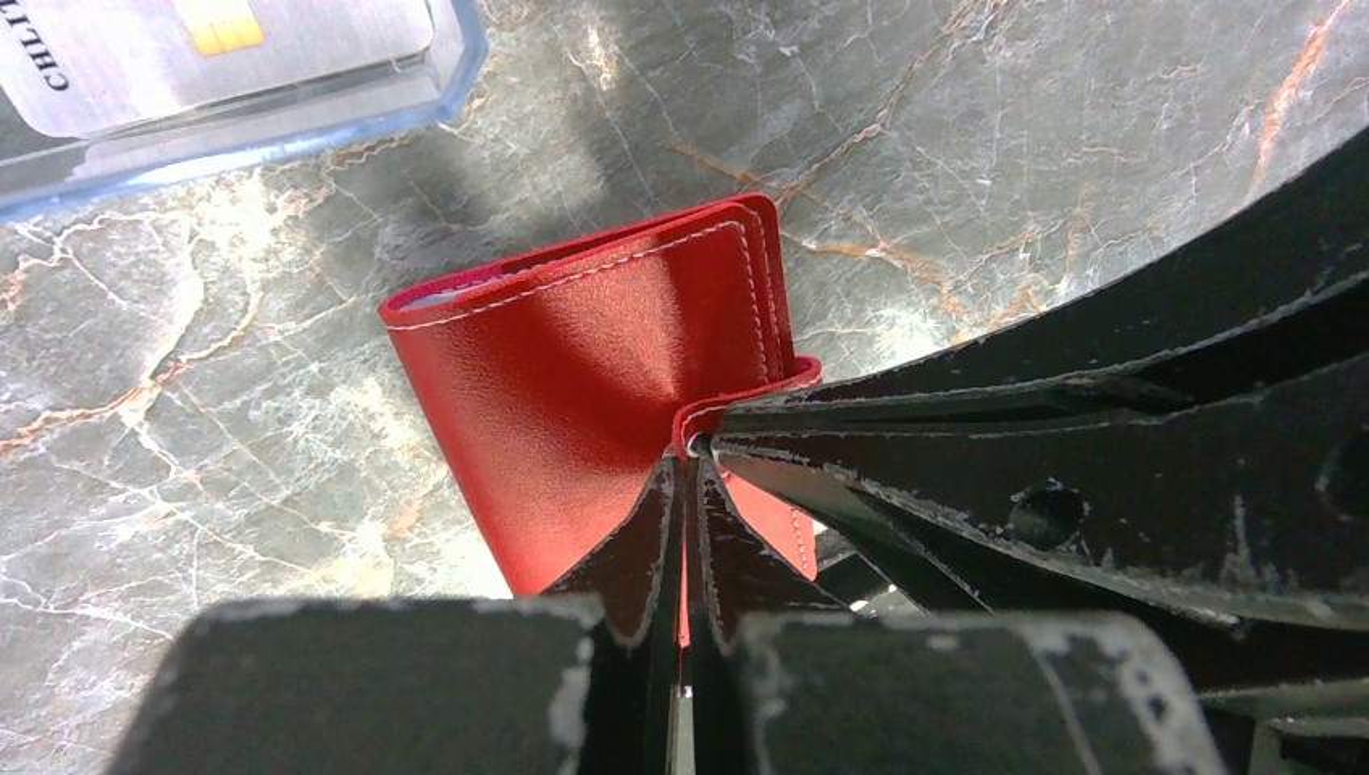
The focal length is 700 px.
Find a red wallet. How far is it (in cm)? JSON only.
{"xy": [565, 372], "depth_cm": 13.8}
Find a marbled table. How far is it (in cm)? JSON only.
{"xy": [969, 129], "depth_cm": 16.0}
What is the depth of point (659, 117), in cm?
13.5
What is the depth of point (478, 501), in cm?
14.6
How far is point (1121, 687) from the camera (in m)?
0.03
